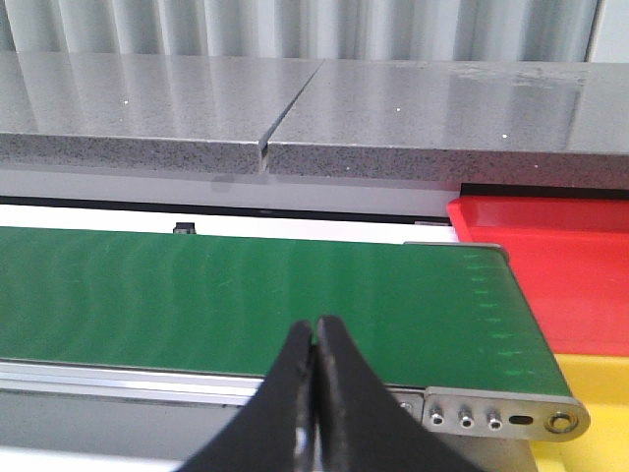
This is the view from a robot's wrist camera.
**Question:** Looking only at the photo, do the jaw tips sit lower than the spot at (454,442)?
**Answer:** No.

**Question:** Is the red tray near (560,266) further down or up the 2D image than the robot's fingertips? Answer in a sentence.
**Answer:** The red tray near (560,266) is further up in the 2D image.

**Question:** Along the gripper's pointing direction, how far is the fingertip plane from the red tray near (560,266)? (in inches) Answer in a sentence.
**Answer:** The forward offset of the red tray near (560,266) from the gripper's fingertips along the tool axis is 13.5 inches.

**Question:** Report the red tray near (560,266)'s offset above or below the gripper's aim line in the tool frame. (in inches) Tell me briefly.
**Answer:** You'd move 5.4 inches down.

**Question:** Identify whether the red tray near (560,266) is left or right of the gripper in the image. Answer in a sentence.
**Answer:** Relative to the gripper, the red tray near (560,266) is on the right.

